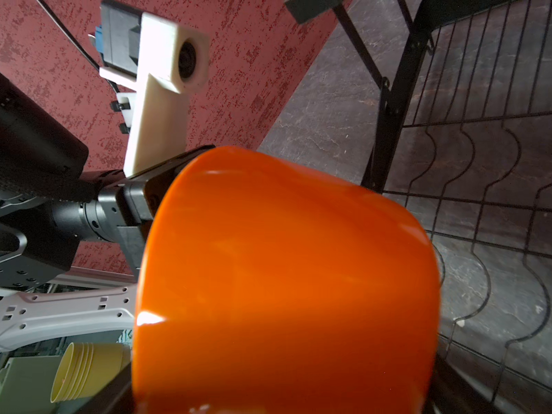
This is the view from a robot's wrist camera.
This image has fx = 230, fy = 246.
Prompt: Need the closer of the spot at pixel (69, 311) and the spot at pixel (303, 55) to the camera.
[1] the spot at pixel (69, 311)
[2] the spot at pixel (303, 55)
Response: 1

Prompt: Not the pixel distance, the real one: how far is the spot at pixel (88, 82) from the spot at pixel (364, 117)?
[1] 13.7 inches
[2] 9.0 inches
[3] 20.8 inches
[4] 5.9 inches
Response: 3

Prompt: I wonder if the spot at pixel (364, 117) is further away from the camera than the spot at pixel (45, 178).
[1] Yes
[2] No
Response: 1

Prompt: What depth would a depth sensor at the camera report for the spot at pixel (58, 324)?
[1] 18.8 inches
[2] 12.9 inches
Response: 2

